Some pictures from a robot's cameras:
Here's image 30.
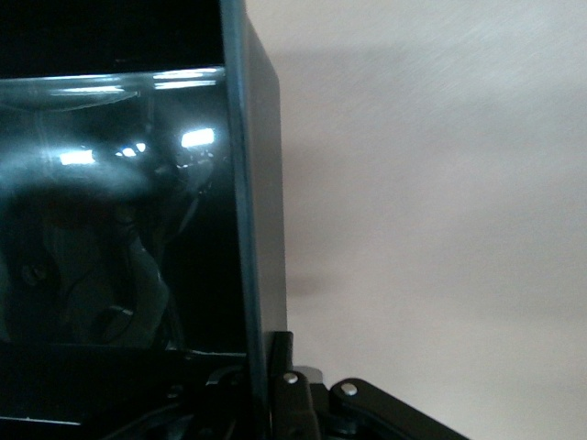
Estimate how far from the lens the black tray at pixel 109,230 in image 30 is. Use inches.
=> 8.1
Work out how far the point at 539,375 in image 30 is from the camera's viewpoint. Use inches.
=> 10.0
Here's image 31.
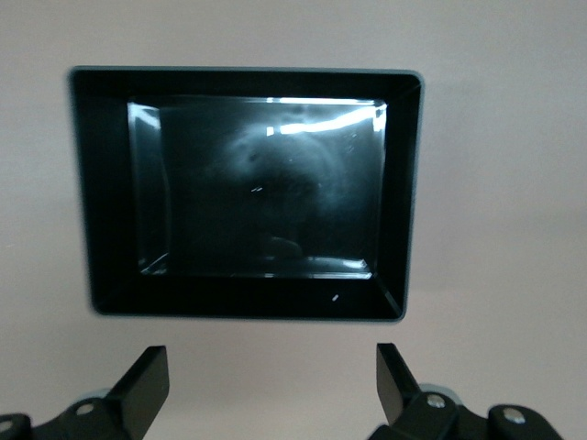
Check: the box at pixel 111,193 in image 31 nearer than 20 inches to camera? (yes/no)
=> yes
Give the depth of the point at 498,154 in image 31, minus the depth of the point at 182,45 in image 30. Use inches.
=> 10.4
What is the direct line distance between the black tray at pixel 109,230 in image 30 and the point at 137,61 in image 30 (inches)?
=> 3.8
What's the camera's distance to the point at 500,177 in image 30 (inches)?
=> 8.4
